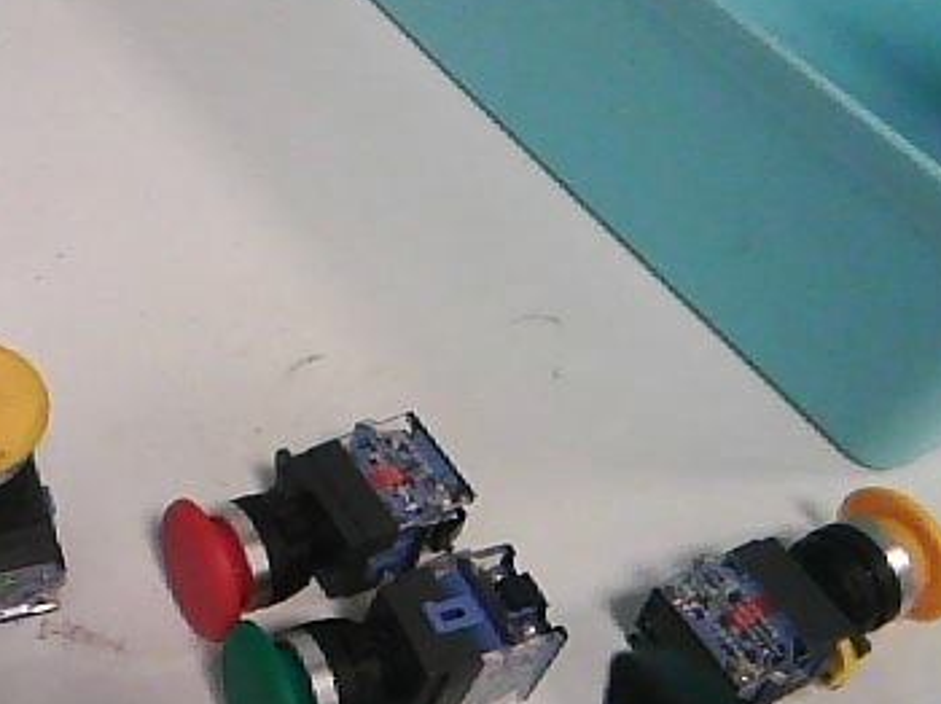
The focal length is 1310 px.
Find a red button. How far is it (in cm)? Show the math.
Pixel: (211, 573)
Edge pixels: (184, 501), (227, 631)
Size in the image = √((227 − 184)² + (631 − 501)²) = 137 px
Actual size ≈ 3.3 cm
Distance from the camera = focal length × actual size / size in the image = 1310 × 3.3 / 137 = 31.6 cm
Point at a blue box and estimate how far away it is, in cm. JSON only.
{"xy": [802, 181], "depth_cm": 35.3}
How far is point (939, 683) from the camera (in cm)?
35.2
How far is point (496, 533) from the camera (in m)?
0.368
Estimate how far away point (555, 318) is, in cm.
41.5
